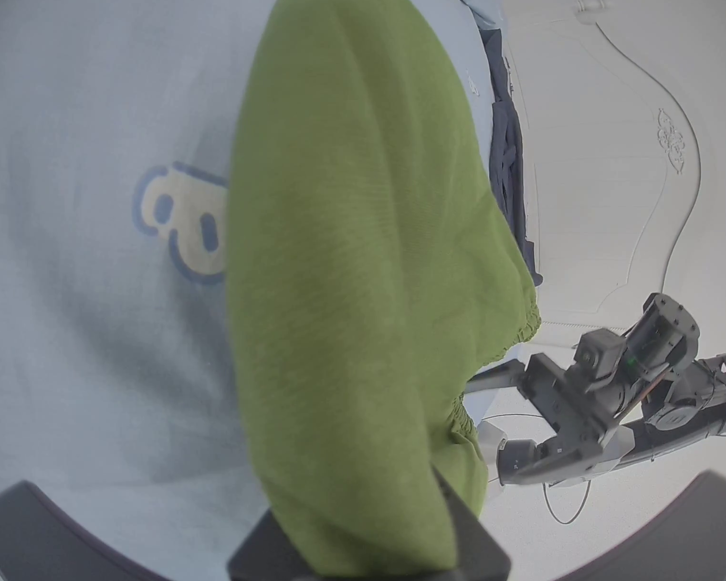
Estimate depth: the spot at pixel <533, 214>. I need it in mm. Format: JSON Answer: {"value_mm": 707}
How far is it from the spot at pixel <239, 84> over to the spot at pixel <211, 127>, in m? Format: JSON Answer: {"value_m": 0.023}
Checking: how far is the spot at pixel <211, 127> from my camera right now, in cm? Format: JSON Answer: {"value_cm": 6.6}
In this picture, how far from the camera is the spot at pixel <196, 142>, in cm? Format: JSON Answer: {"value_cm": 6.4}
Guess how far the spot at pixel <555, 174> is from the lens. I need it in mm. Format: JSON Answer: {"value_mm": 644}
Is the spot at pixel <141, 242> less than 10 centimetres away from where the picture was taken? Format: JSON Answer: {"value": true}
